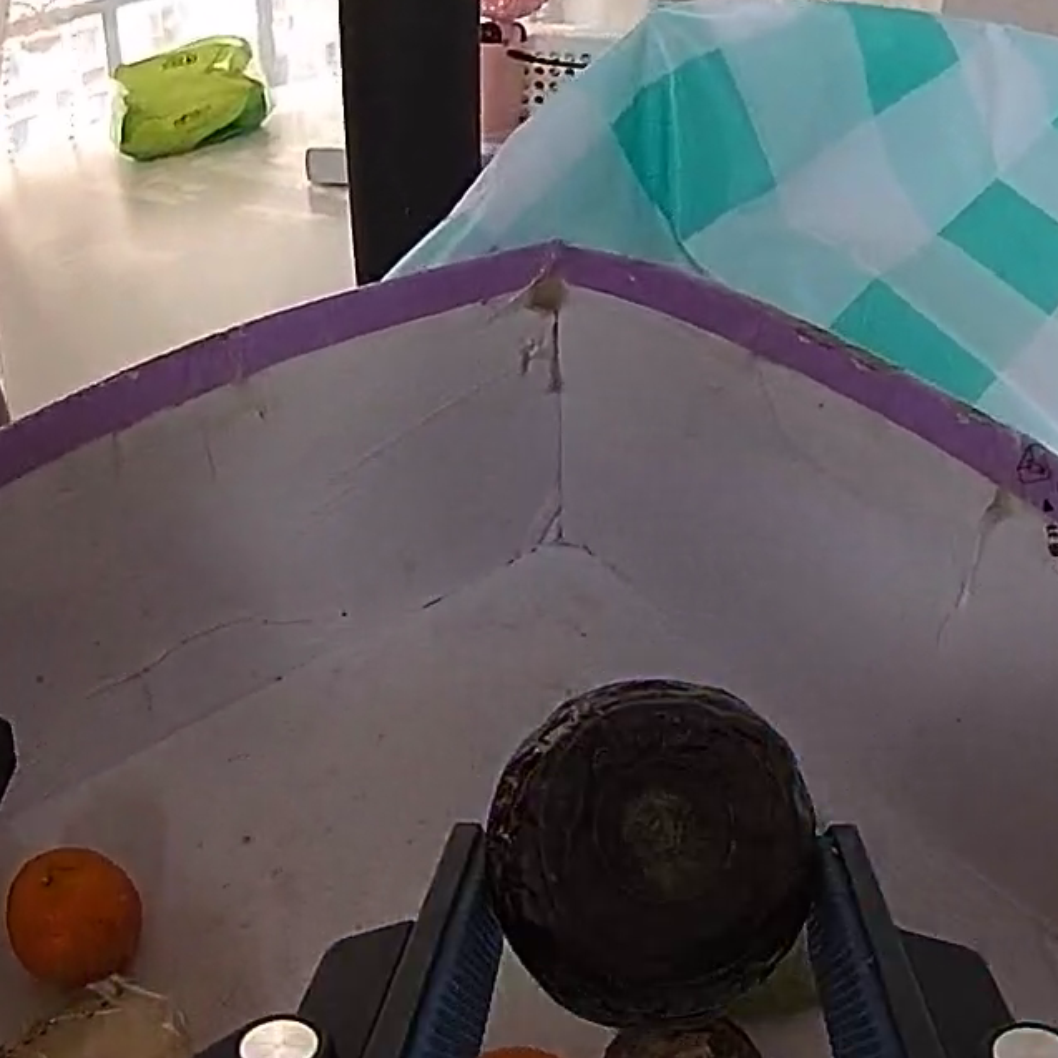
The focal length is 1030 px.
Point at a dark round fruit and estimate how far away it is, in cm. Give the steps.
Position in the image: (648, 826)
Edge pixels: (651, 681), (651, 1023)
Size in the image = 1023 − 681 = 342 px
Actual size ≈ 4.1 cm
Depth = focal length × actual size / size in the image = 1030 × 4.1 / 342 = 12.3 cm
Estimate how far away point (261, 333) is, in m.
0.263
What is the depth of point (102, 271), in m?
0.540
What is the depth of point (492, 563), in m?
0.360
